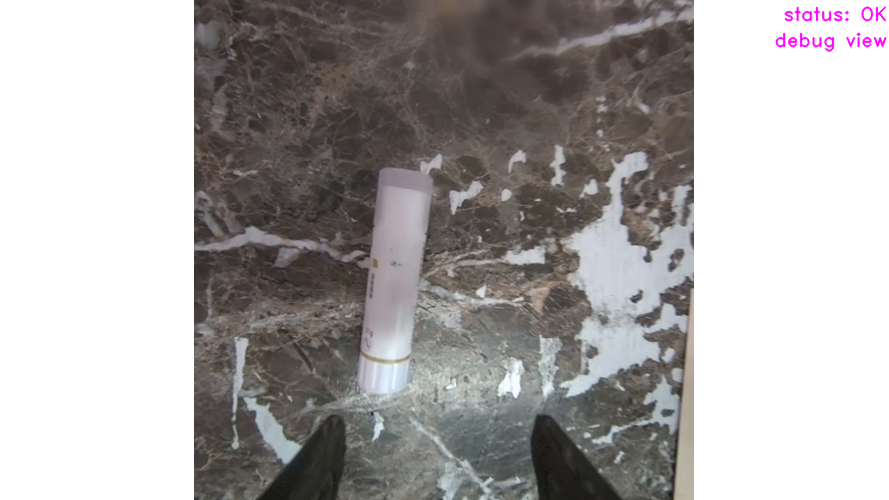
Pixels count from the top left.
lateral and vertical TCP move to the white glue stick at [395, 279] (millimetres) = left by 18, then up by 18
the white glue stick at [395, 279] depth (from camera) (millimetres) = 137
